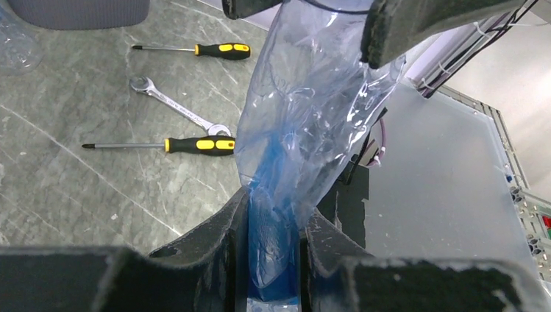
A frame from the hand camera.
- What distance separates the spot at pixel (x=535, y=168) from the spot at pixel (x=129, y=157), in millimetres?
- Approximately 1323 millimetres.
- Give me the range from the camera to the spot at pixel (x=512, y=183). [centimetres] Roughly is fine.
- I'd estimate 72 centimetres.
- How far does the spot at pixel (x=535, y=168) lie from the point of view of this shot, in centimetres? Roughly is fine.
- 110 centimetres.
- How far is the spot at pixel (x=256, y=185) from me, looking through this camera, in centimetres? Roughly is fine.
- Approximately 11 centimetres.
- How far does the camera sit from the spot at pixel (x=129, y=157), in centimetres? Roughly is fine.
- Somewhere near 43 centimetres.
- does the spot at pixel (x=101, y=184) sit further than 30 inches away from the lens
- no
